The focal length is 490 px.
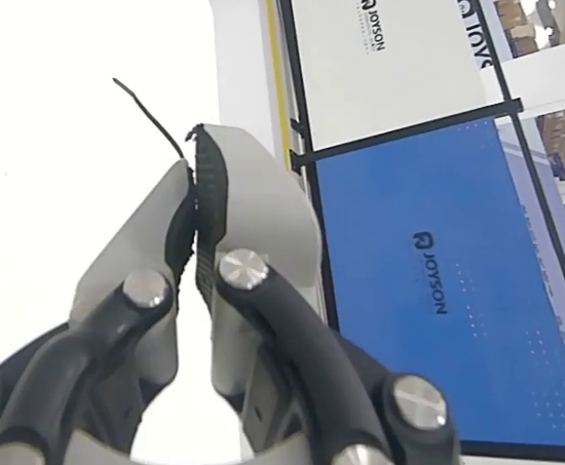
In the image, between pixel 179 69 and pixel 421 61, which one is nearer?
pixel 179 69

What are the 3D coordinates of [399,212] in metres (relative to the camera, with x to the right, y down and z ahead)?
(0.561, -0.131, 2.434)

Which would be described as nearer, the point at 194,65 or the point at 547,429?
the point at 194,65

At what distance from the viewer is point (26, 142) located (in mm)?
307

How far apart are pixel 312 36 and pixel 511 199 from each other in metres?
1.389

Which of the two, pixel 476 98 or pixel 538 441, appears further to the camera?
pixel 476 98

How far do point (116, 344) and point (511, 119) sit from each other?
251.5cm

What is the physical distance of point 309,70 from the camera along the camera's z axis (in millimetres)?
2718

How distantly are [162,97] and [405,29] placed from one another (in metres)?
2.388

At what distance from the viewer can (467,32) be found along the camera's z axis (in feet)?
7.855

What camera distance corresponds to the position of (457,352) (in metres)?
2.241

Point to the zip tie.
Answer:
[153, 121]

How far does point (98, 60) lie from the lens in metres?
0.390

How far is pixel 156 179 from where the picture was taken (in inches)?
17.77

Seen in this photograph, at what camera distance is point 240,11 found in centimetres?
233.3

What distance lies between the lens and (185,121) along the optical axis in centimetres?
51.9

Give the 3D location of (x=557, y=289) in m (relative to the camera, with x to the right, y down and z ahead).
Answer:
(1.081, 0.195, 2.137)

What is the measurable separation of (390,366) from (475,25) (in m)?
1.715
